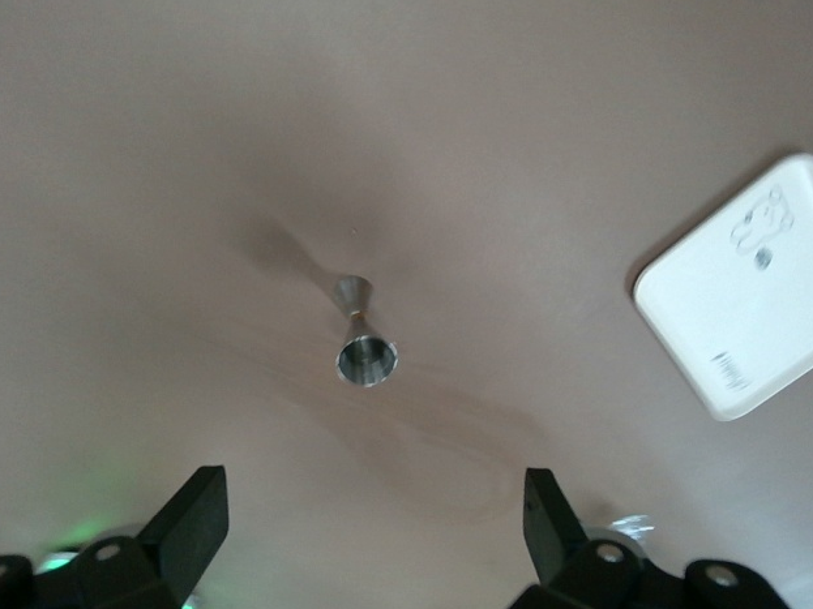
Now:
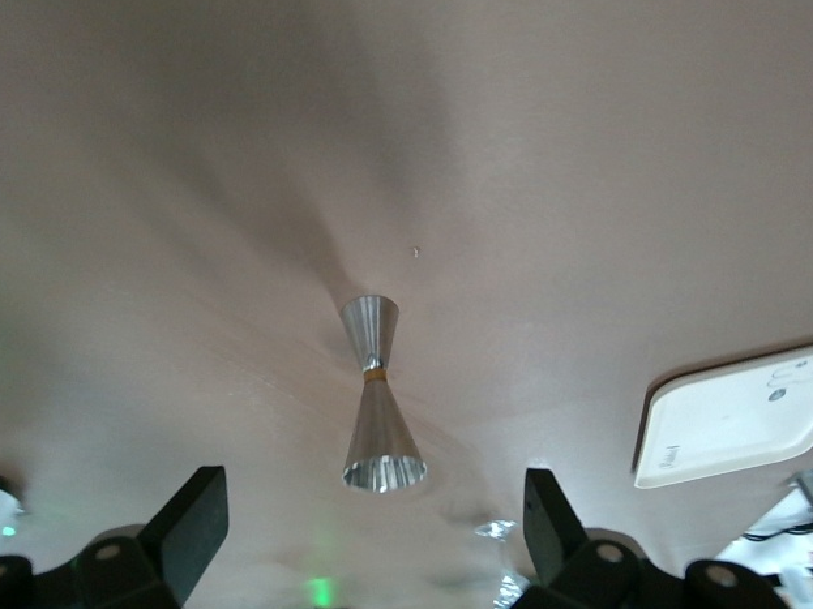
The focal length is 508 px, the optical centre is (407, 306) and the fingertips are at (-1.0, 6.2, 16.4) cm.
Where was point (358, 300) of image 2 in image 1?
[338, 284]
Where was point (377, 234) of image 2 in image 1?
[323, 227]
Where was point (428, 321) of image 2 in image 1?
[397, 285]
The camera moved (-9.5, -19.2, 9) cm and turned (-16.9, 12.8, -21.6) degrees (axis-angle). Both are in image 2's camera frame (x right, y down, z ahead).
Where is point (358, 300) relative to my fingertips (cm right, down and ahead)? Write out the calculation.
In image 1: (338, 284)
Lens distortion: small
Corrected for the turn = (338, 284) rotated by (16.9, -12.8, 21.6) degrees = (255, 74)
Shift in y = 74 - 300 = -226 px
Pixels from centre = 74 - 306 = -232 px
Depth = (focal length × move down - pixels from centre × move ahead) / shift = (508 × (-19.2) - (-232) × 9) / (-226) = (-9753.6 - (-2088)) / (-226) = -7665.6 / (-226) = 33.9 cm
Right of the camera = (x - centre x) × depth / focal length = (358 - 407) × 33.9 / 508 = -3.3 cm
Down from the camera = (y - centre y) × depth / focal length = (300 - 306) × 33.9 / 508 = -0.4 cm
From the fingertips = (right, down, depth) - fingertips = (-3.3, -0.4, 33.9) - (-1.0, 6.2, 16.4) = (-2.3, -6.6, 17.5) cm
Between the fingers? no
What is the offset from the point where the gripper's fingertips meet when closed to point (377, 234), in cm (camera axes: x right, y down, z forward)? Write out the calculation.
In image 1: (323, 227)
Lens distortion: small
Corrected for the turn = (323, 227) rotated by (16.9, -12.8, 21.6) degrees = (259, -1)
Shift in y = -1 - 234 = -235 px
Pixels from centre = -1 - 306 = -307 px
Depth = (focal length × move down - pixels from centre × move ahead) / shift = (508 × (-19.2) - (-307) × 9) / (-235) = (-9753.6 - (-2763)) / (-235) = -6990.6 / (-235) = 29.7 cm
Right of the camera = (x - centre x) × depth / focal length = (377 - 407) × 29.7 / 508 = -1.8 cm
Down from the camera = (y - centre y) × depth / focal length = (234 - 306) × 29.7 / 508 = -4.2 cm
From the fingertips = (right, down, depth) - fingertips = (-1.8, -4.2, 29.7) - (-1.0, 6.2, 16.4) = (-0.8, -10.4, 13.3) cm
Between the fingers? no
